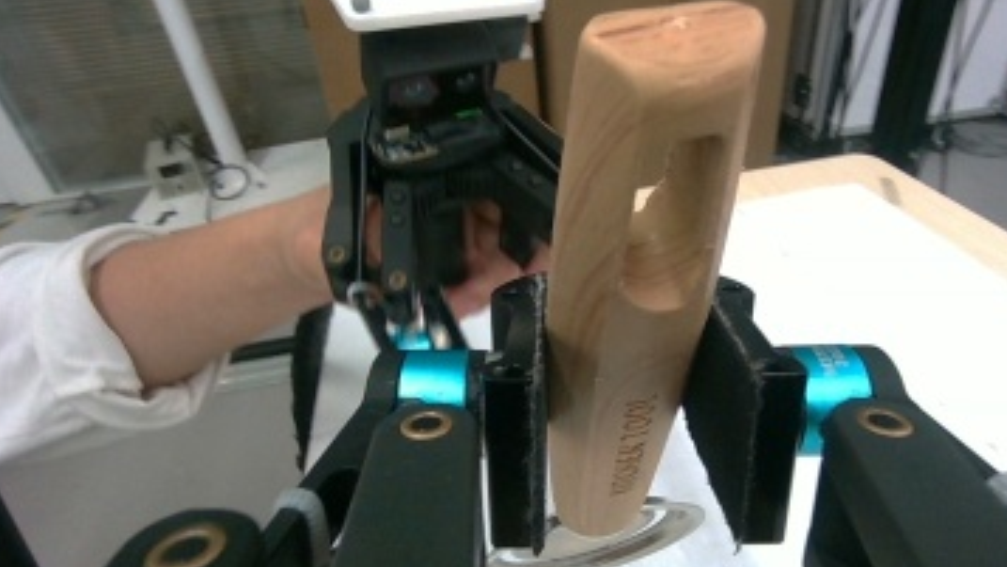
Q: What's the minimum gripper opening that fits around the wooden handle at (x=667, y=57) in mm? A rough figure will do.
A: approximately 23 millimeters
